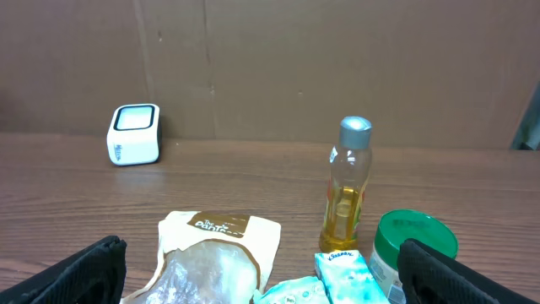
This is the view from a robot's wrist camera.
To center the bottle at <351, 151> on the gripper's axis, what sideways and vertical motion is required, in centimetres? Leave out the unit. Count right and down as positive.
8.3, 4.4
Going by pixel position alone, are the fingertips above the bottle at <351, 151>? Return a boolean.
false
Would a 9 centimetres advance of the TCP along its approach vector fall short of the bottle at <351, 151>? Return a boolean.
true
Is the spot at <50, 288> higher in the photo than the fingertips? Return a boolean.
false
